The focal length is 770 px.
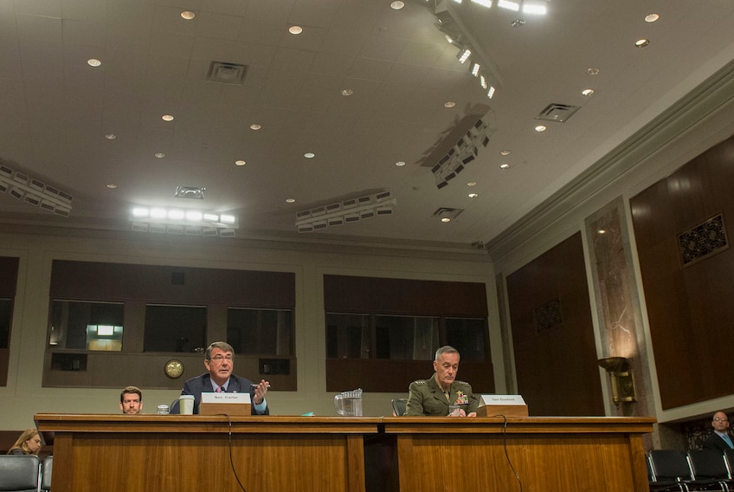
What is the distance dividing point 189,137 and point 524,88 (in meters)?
4.22

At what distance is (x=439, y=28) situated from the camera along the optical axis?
24.6 feet

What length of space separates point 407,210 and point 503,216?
5.77ft

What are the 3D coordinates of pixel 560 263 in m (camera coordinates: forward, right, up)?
(12.36, 3.09, -0.29)

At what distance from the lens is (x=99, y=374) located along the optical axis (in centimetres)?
1195

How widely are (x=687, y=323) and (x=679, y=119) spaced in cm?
252

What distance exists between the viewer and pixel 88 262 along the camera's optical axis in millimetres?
12586

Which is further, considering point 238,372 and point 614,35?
point 238,372

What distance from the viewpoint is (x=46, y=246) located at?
1252 cm

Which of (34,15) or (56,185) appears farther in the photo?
(56,185)

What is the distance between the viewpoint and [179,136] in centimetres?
988

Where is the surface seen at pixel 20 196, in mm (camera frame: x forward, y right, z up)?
(10634, -4814, 690)

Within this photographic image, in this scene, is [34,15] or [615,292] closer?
[34,15]

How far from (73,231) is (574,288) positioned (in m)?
8.14

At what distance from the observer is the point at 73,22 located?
297 inches

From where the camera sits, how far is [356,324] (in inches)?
533

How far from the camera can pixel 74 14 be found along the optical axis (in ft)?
24.3

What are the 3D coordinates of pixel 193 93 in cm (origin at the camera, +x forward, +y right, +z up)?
(888, -200, 175)

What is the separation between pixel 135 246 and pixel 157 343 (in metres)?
1.71

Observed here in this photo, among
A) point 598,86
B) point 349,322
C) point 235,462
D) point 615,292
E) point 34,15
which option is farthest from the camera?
point 349,322

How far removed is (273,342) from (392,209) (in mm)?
3077

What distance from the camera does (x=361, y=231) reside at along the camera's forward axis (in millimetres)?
13468

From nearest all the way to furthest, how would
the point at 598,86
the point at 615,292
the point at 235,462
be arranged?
the point at 235,462
the point at 598,86
the point at 615,292
